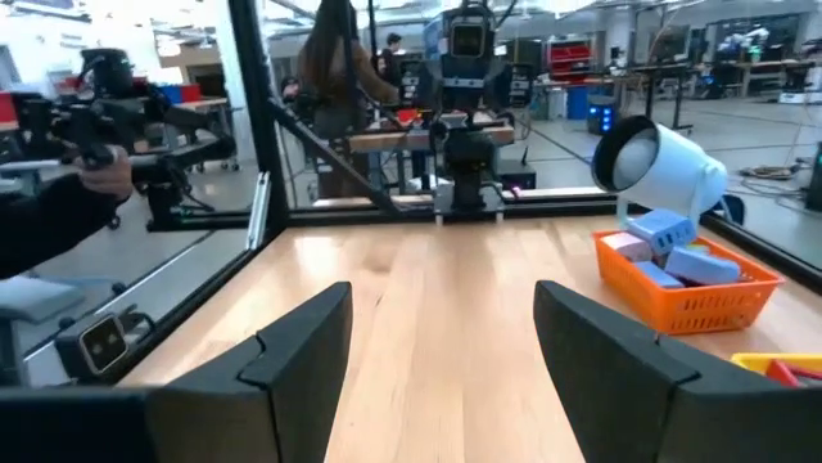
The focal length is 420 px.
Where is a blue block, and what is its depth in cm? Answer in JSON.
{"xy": [663, 226], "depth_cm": 45.0}
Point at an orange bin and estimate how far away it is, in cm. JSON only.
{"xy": [721, 308], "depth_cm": 38.0}
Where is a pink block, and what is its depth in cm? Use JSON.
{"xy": [623, 242], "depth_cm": 46.6}
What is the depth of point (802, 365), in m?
0.272
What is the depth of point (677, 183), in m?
0.542
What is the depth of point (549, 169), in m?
4.593
